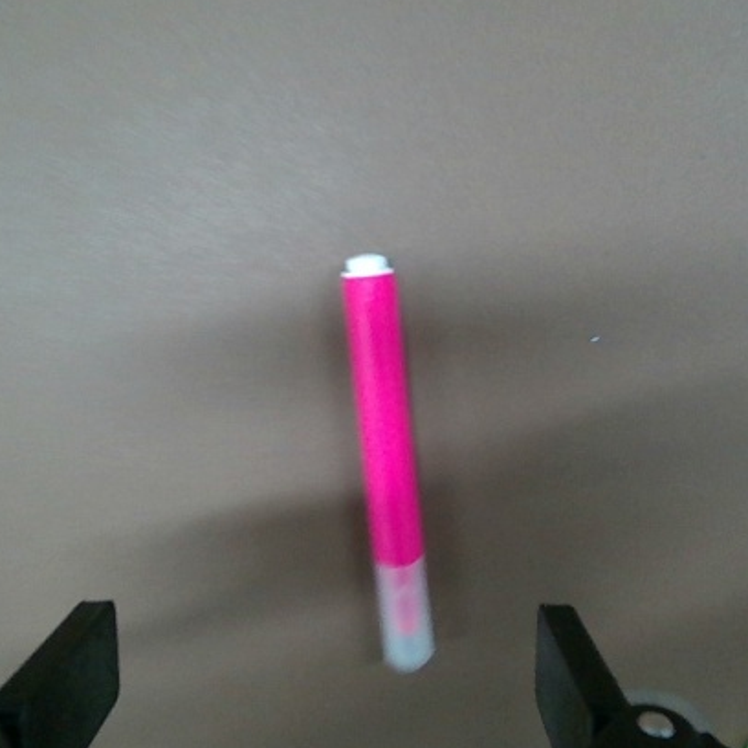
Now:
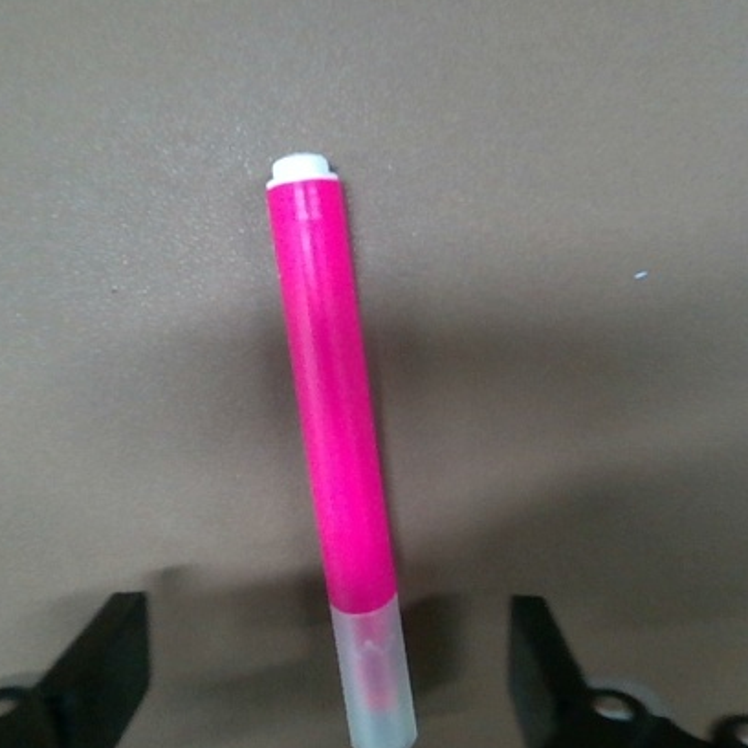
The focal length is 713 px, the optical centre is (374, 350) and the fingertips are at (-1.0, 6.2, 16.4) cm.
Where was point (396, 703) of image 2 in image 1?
[421, 627]
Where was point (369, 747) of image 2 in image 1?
[399, 661]
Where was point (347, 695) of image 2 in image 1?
[383, 623]
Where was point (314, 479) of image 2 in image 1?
[368, 477]
